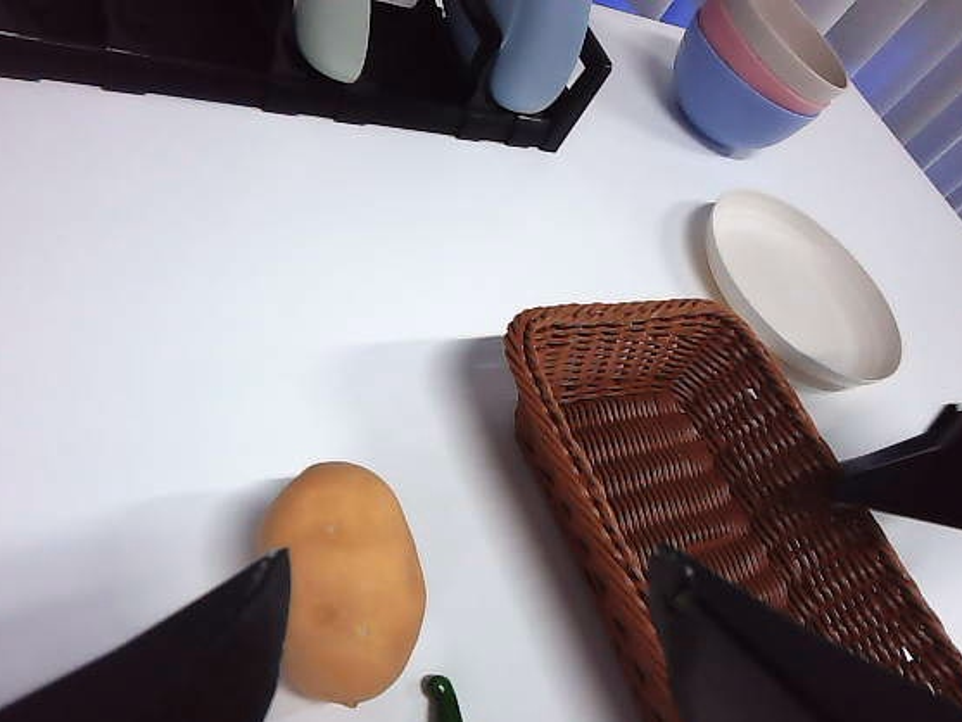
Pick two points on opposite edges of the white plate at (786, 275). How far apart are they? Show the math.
Actual size ≈ 19.4 cm
Opposite edges: (714, 205), (885, 376)
Apparent size = √((885 - 714)² + (376 - 205)²) = 242 px
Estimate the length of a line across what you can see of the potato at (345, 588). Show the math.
Actual size ≈ 8.8 cm
Opposite edges: (323, 463), (366, 699)
Apparent size = √((366 - 323)² + (699 - 463)²) = 240 px
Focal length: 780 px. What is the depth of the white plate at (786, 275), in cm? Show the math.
Depth = focal length × actual size / apparent size = 780 × 19.4 / 242 = 62.5 cm
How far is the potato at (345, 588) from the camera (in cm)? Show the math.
Depth = focal length × actual size / apparent size = 780 × 8.8 / 240 = 28.6 cm
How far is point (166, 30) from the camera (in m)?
0.458
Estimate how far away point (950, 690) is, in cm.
38.6
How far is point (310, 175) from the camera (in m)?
0.480
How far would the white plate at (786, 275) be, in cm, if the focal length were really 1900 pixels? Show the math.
Depth = focal length × actual size / apparent size = 1900 × 19.4 / 242 = 152.3 cm
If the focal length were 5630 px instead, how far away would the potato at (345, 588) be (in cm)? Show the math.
Depth = focal length × actual size / apparent size = 5630 × 8.8 / 240 = 206.4 cm
